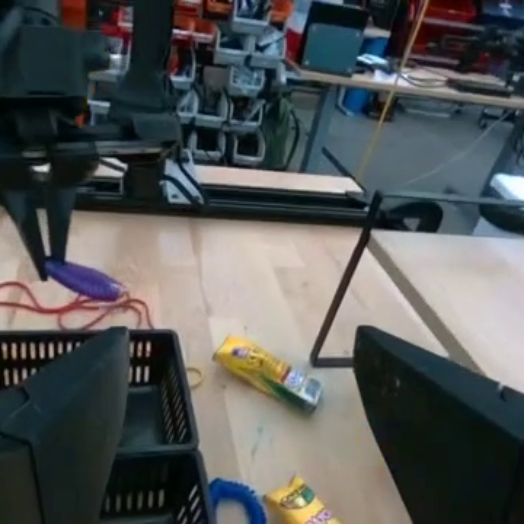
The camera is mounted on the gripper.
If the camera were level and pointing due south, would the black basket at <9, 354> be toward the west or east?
East
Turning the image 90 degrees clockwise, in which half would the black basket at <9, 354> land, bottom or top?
Top
